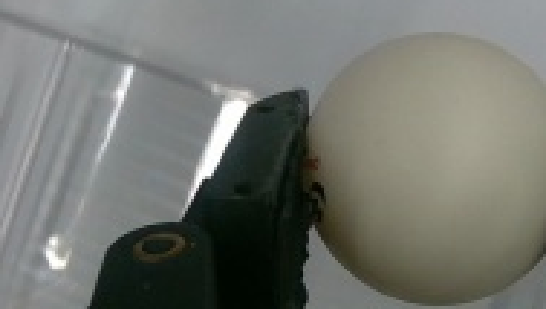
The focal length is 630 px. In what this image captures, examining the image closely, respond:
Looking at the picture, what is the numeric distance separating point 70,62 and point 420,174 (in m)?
0.27

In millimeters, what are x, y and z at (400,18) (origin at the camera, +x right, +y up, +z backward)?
(55, 58, -262)

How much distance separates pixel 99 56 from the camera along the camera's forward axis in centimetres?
30.5

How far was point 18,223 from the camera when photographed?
0.33 m

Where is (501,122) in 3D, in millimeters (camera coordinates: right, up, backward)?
(27, 4, -72)

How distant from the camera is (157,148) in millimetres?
299

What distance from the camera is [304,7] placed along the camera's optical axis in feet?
0.90

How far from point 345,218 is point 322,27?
20.6 centimetres

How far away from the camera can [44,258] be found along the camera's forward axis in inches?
12.69

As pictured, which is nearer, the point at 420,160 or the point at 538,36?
the point at 420,160

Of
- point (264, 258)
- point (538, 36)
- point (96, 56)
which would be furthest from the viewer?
point (96, 56)

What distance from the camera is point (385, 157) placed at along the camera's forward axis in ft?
0.24

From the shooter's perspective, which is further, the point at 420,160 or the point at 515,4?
the point at 515,4

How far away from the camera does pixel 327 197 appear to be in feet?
0.26

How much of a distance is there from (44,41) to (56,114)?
0.04 meters

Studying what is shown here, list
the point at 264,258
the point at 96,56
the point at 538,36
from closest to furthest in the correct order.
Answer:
the point at 264,258
the point at 538,36
the point at 96,56

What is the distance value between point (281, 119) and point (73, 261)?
256 millimetres

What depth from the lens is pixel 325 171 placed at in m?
0.08

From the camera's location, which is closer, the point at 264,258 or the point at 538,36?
the point at 264,258

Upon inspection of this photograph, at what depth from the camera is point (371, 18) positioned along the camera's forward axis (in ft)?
0.87

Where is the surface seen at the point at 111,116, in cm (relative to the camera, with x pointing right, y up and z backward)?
(-7.3, 1.8, -30.5)

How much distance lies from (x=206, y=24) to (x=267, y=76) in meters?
0.04
